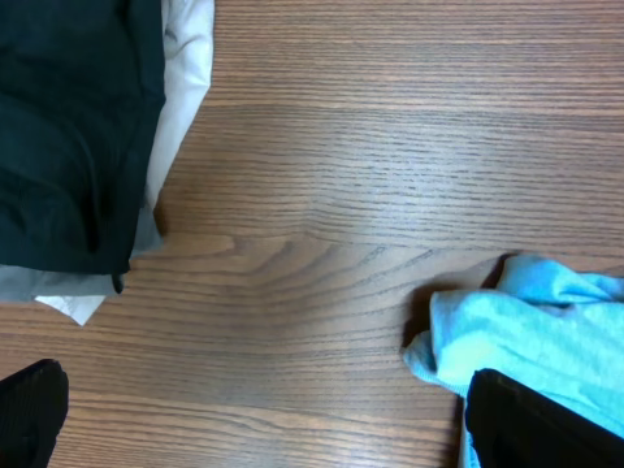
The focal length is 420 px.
Input: Compared with the left side of the image, does the right side show more or less of the cloth at x=572, y=330?
Output: More.
Input: What sign is the cloth at x=572, y=330's horizontal offset from centre if leftward counts as positive, positive or negative?
Output: Negative.
